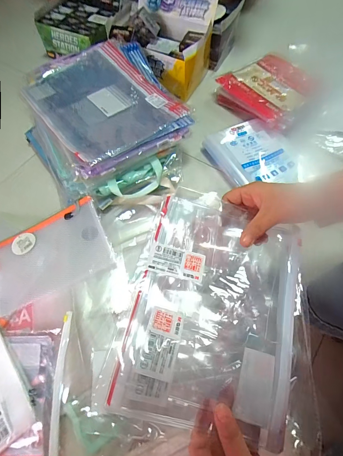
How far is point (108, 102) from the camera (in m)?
0.614
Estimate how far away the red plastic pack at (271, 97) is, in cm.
77.0
